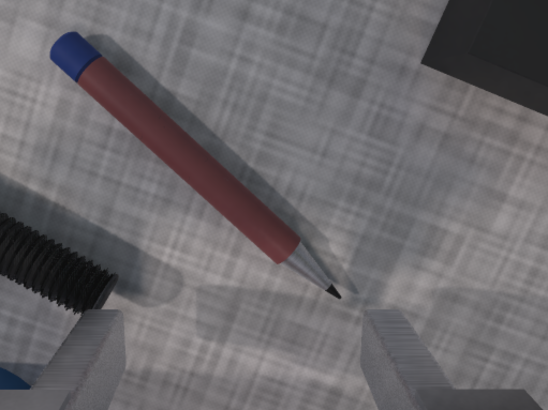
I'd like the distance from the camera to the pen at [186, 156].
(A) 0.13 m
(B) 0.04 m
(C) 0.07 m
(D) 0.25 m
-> A
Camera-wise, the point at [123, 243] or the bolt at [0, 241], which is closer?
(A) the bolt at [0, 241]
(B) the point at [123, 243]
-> A
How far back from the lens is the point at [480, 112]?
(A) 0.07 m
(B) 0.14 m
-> B
